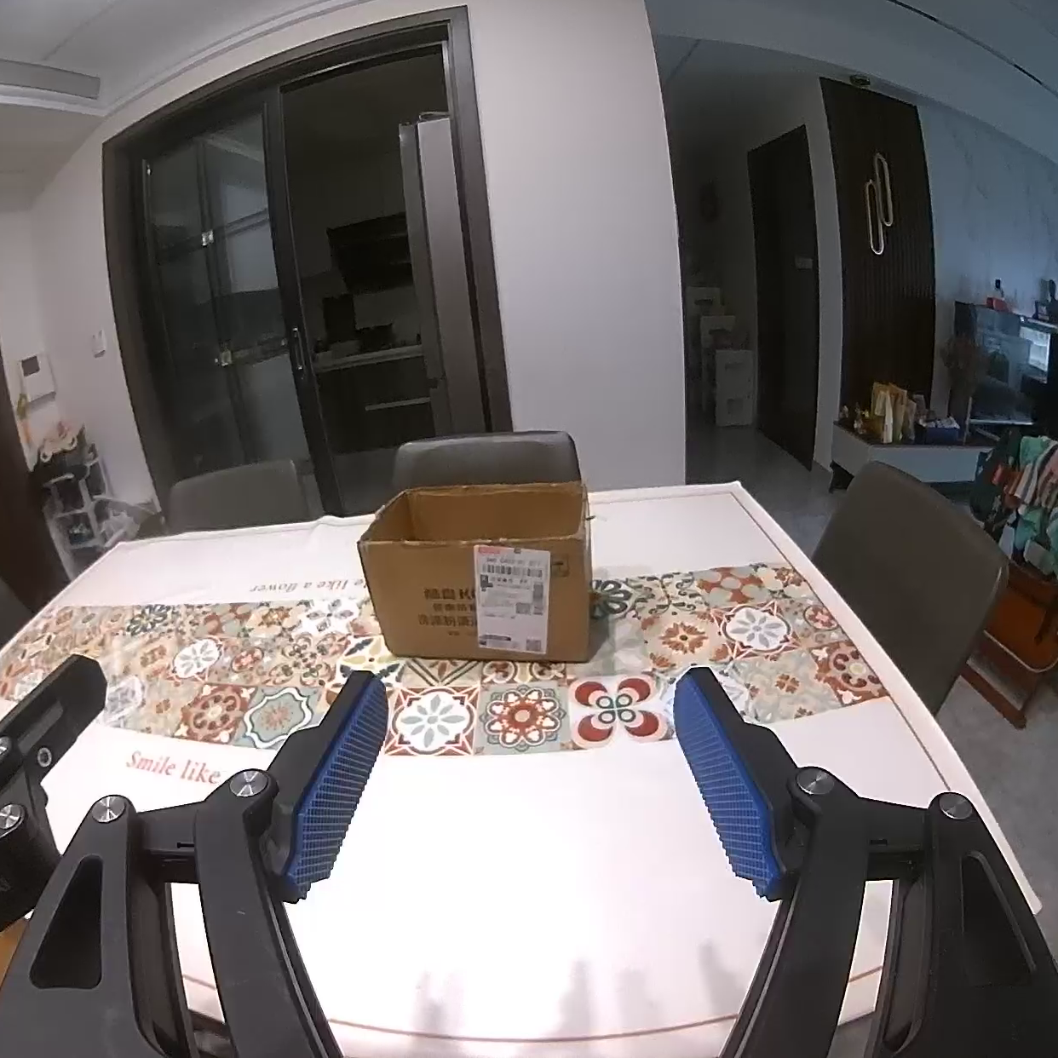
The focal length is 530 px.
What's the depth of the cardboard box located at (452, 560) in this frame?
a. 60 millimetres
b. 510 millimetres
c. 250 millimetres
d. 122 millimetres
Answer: b
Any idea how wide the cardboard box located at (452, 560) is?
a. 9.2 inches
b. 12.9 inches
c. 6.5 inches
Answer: a
